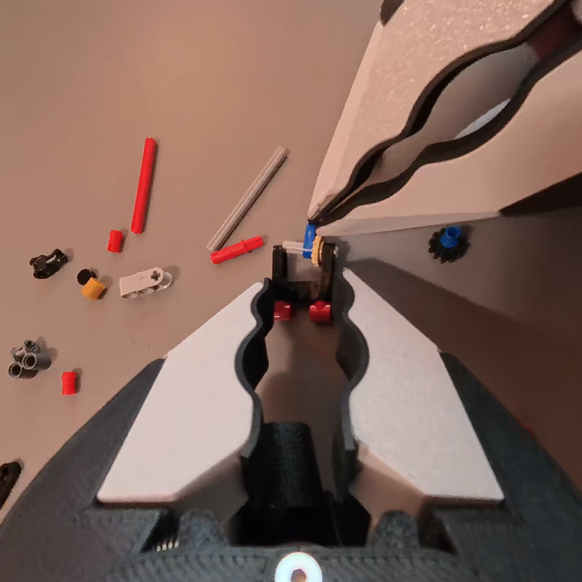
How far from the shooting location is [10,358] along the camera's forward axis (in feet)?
0.59

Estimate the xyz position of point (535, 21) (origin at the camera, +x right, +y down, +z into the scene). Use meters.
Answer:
(0.053, -0.057, 0.084)

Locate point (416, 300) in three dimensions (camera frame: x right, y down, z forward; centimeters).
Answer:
(4.9, 0.5, 14.5)

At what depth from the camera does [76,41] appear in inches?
8.73

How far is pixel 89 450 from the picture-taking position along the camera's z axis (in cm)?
6.9

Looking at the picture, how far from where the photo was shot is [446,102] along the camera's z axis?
0.16 meters

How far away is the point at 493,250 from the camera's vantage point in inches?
5.64

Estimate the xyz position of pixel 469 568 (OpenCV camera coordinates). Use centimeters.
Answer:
(2.4, 3.7, 4.7)

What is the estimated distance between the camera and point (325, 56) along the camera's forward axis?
183 mm

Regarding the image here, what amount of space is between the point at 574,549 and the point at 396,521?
26 mm

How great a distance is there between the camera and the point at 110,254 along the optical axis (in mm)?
182

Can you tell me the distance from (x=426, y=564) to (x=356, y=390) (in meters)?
0.04

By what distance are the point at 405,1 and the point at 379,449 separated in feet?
0.33

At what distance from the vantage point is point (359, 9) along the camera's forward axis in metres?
0.18

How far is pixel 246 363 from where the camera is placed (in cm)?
9.8

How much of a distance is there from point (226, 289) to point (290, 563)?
0.12 m
